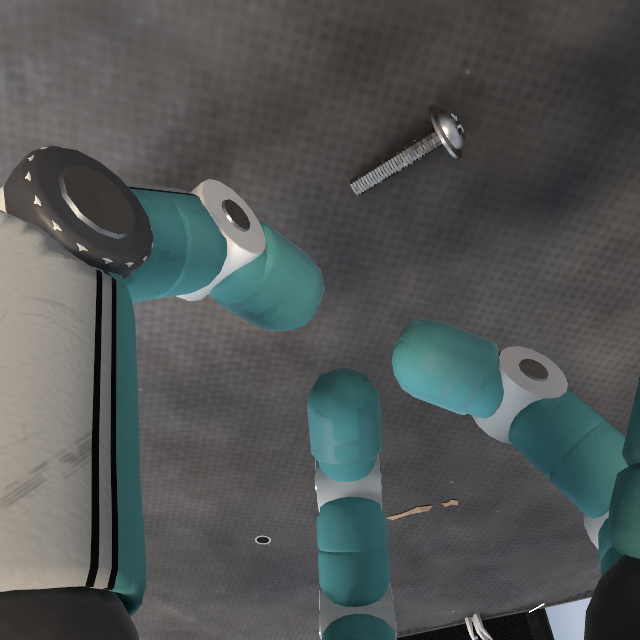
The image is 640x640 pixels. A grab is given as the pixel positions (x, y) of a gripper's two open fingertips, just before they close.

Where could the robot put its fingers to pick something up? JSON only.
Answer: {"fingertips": [[312, 232], [512, 63]]}

